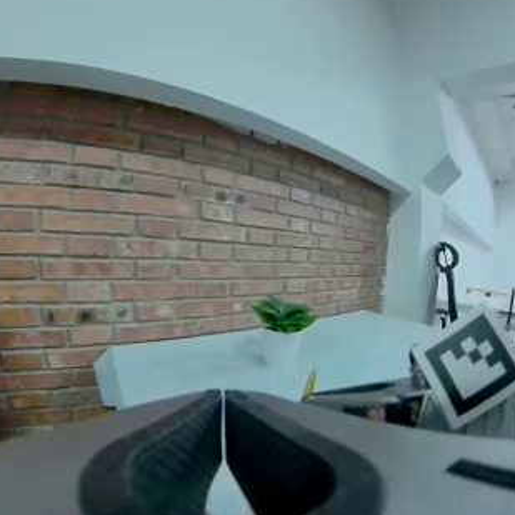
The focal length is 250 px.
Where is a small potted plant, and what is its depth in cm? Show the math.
Location: (284, 320)
Opposite edges: (263, 355), (289, 303)
Apparent span = sqrt((289 - 263)^2 + (355 - 303)^2) = 58 px
Real span: about 14.2 cm
Distance from the camera = focal length * real span / apparent span = 250 * 14.2 / 58 = 61.2 cm
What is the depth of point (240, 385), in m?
0.495
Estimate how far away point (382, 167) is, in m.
1.017
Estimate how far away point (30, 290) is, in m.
0.517
